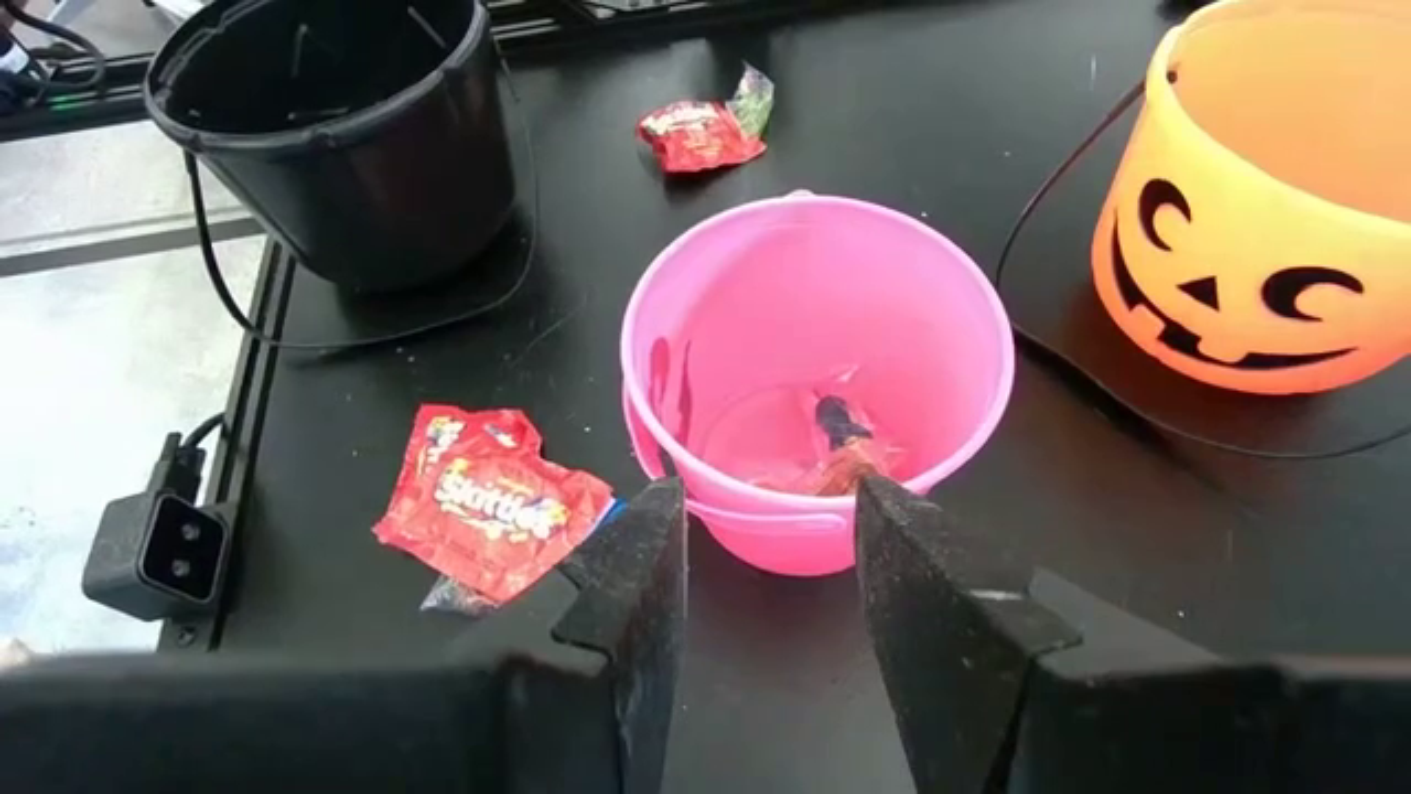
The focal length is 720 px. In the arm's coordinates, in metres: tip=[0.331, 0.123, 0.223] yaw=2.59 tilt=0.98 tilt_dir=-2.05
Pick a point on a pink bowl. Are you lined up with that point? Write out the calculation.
Pink bowl: at (814, 365)
Going straight down, the gripper lands at: (791, 755)
Error right in the picture ~ 0.023 m
Error up in the picture ~ 0.178 m
Picture right, in the arm's axes = (cos(yaw), sin(yaw)) = (cos(2.59), sin(2.59)) = (-0.852, 0.524)
Picture up, in the arm's axes = (-sin(yaw), cos(yaw)) = (-0.524, -0.852)
Move = error right * picture right + error up * picture up = 0.023 * (-0.852, 0.524) + 0.178 * (-0.524, -0.852) = (-0.113, -0.140) m
New position = tip + move = (0.331, 0.123) + (-0.113, -0.140) = (0.218, -0.017) m
Distance to move = sqrt((-0.113)**2 + (-0.140)**2) = 0.180 m
Lined up (within 0.02 m)? 0.180 >= 0.02, so no
